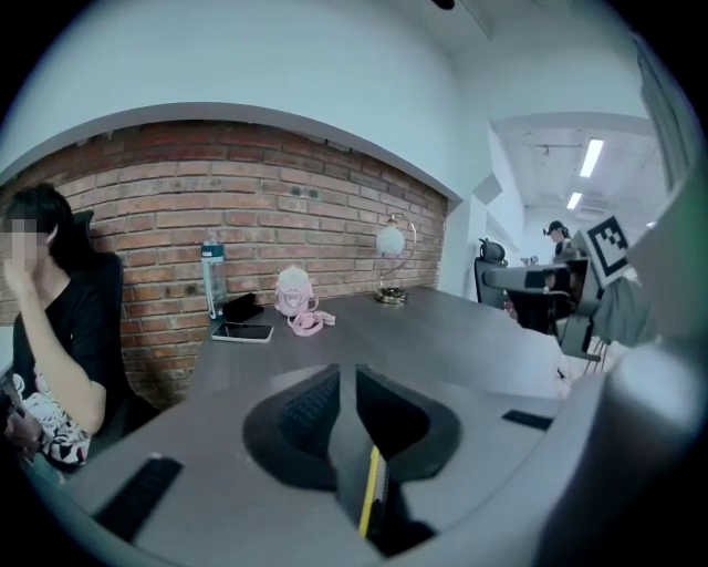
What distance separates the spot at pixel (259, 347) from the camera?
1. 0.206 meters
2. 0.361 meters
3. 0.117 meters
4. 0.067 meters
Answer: 2.
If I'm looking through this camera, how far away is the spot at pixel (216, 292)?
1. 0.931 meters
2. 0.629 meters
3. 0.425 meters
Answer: 3.
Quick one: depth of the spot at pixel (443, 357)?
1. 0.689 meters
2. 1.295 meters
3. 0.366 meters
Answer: 3.
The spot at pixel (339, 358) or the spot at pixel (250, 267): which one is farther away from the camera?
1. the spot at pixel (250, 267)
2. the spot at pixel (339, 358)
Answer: 1.
